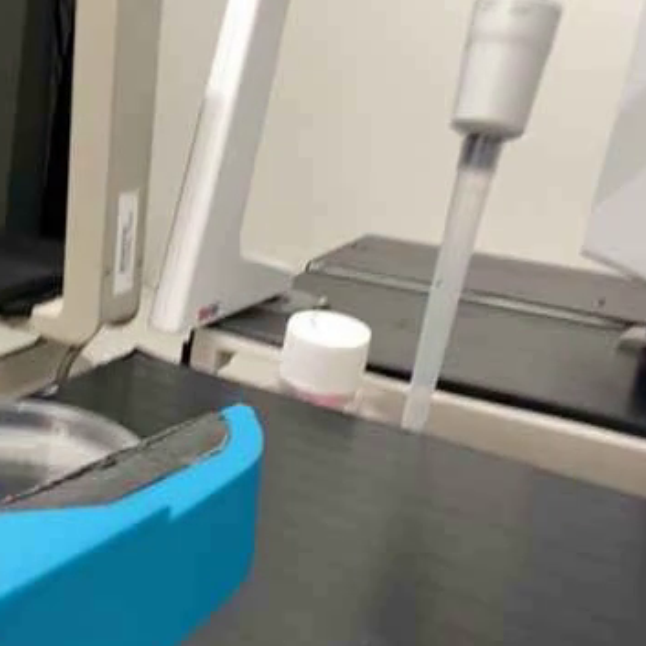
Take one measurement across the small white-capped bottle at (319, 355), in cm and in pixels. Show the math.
Physical size ≈ 3.9 cm
Endpoints: (282, 346), (364, 367)
Size in the image = √((364 - 282)² + (367 - 346)²) = 85 px
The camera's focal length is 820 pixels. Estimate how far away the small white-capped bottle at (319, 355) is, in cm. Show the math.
Depth = focal length × physical size / size in the image = 820 × 3.9 / 85 = 37.6 cm
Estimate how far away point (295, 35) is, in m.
1.19
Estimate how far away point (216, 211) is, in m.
0.44
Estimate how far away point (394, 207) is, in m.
1.18
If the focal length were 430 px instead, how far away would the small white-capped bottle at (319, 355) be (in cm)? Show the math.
Depth = focal length × physical size / size in the image = 430 × 3.9 / 85 = 19.7 cm
